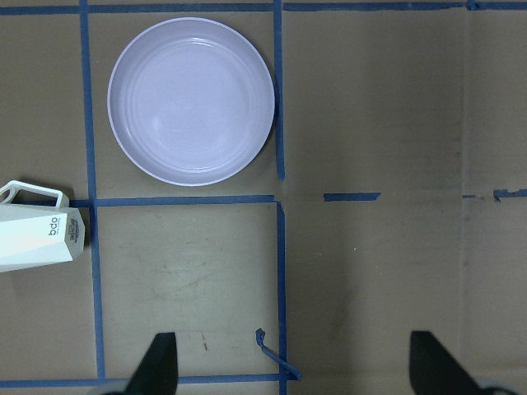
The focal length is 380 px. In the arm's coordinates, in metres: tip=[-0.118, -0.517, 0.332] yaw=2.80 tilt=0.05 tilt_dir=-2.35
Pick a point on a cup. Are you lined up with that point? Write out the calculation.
Cup: pixel (37, 239)
Spot straight below the gripper: (270, 227)
Gap right in the image ≈ -0.262 m
Gap up in the image ≈ -0.002 m
Image right, in the arm's axes = (cos(yaw), sin(yaw)) = (cos(2.80), sin(2.80)) = (-0.942, 0.335)
Image up, in the arm's axes = (-sin(yaw), cos(yaw)) = (-0.335, -0.942)
Move = gap right × image right + gap up × image up = -0.262 × (-0.942, 0.335) + (-0.002) × (-0.335, -0.942) = (0.247, -0.086) m
Goal = tip + move = (-0.118, -0.517) + (0.247, -0.086) = (0.129, -0.603) m
Distance to move = √(0.247² + (-0.086)²) = 0.262 m
Lined up (within 0.02 m)? 0.262 ≥ 0.02, so no
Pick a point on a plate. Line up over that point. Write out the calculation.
Plate: pixel (191, 100)
Spot straight below the gripper: (270, 227)
Gap right in the image ≈ -0.099 m
Gap up in the image ≈ 0.161 m
Image right, in the arm's axes = (cos(yaw), sin(yaw)) = (cos(2.80), sin(2.80)) = (-0.942, 0.335)
Image up, in the arm's axes = (-sin(yaw), cos(yaw)) = (-0.335, -0.942)
Move = gap right × image right + gap up × image up = -0.099 × (-0.942, 0.335) + 0.161 × (-0.335, -0.942) = (0.039, -0.185) m
Goal = tip + move = (-0.118, -0.517) + (0.039, -0.185) = (-0.079, -0.702) m
Distance to move = √(0.039² + (-0.185)²) = 0.189 m
Lined up before the move (within 0.02 m)? 0.189 ≥ 0.02, so no
